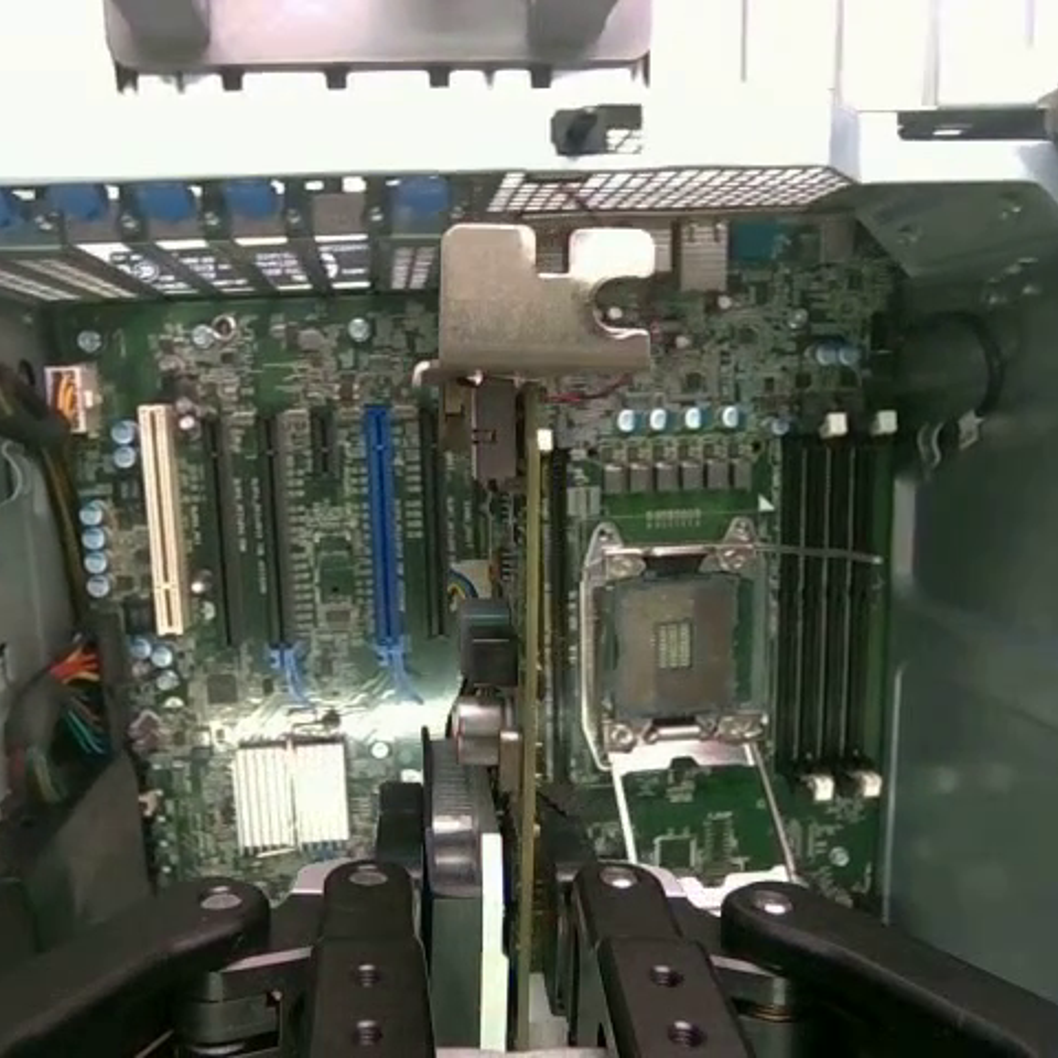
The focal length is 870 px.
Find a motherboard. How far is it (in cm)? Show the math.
Pixel: (298, 508)
Opposite edges: (85, 555), (881, 561)
Apparent size = sqrt((881 - 85)^2 + (561 - 555)^2) = 796 px
Real size: about 31.4 cm
Distance = focal length * real size / apparent size = 870 * 31.4 / 796 = 34.3 cm
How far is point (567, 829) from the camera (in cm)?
12.7
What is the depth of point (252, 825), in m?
0.347
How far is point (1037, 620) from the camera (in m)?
0.275
